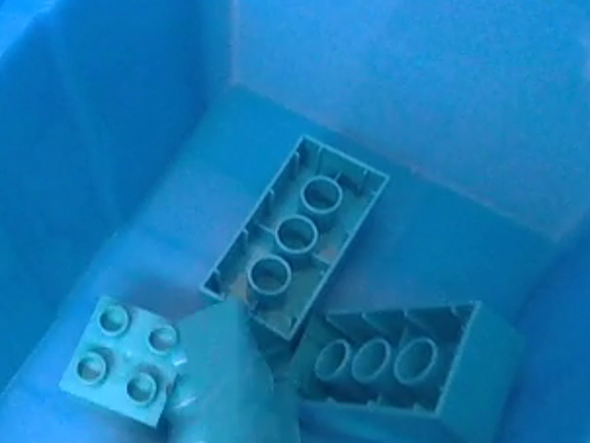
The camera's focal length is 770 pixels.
**Question:** Depth comparison between the surface at 178,121 and the surface at 442,40: which is farther?
**Answer:** the surface at 178,121

**Question:** Range to the blurred light blue brick at 227,422?
**Answer:** 21.2 cm

**Question:** What's the depth to the surface at 391,389?
**Answer:** 20.0 cm

**Question:** Length of the straight line joining the surface at 485,348 and the blurred light blue brick at 227,422?
**Answer:** 7.1 cm

**Question:** What's the z-distance of the surface at 280,442 from the camera?
**Answer:** 21.9 cm

**Question:** Find the distance between the surface at 411,367 and the camera.
**Answer:** 19.7 cm

